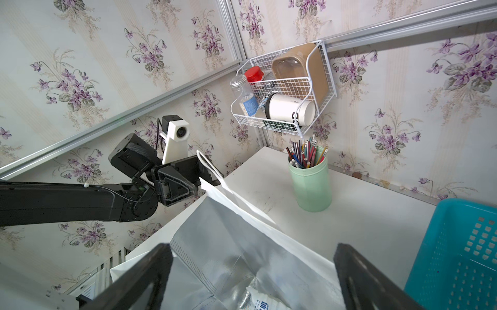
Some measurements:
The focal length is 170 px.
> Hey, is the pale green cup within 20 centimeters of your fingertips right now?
No
